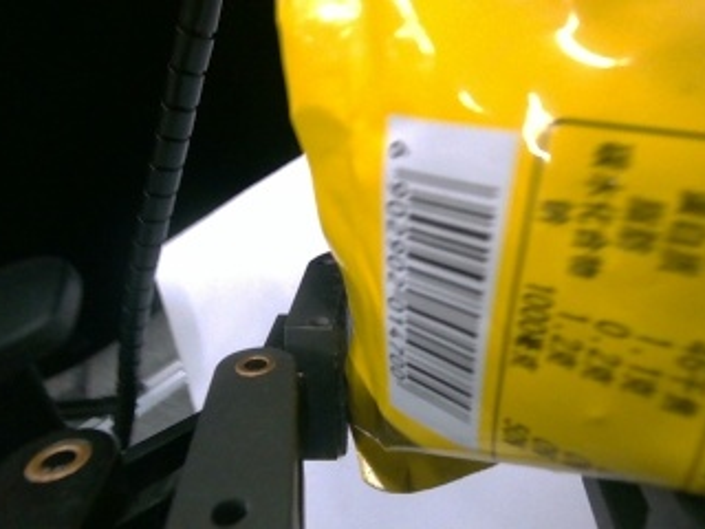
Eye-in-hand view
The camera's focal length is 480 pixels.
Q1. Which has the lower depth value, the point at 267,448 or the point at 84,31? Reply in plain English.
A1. Measured from the camera, the closer of the point at 267,448 and the point at 84,31 is the point at 267,448.

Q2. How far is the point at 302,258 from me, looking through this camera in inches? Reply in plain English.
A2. The point at 302,258 has a depth from the camera of 13.5 inches.

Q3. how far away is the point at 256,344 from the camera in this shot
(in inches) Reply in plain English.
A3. The range from the camera to the point at 256,344 is 12.1 inches.

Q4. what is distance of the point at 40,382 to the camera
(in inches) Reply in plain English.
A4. The estimated depth of the point at 40,382 from the camera is 12.5 inches.

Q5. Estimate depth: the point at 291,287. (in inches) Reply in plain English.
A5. The point at 291,287 appears at a camera distance of 12.9 inches.

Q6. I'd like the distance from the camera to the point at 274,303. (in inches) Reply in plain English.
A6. Measured from the camera, the point at 274,303 is 12.8 inches away.

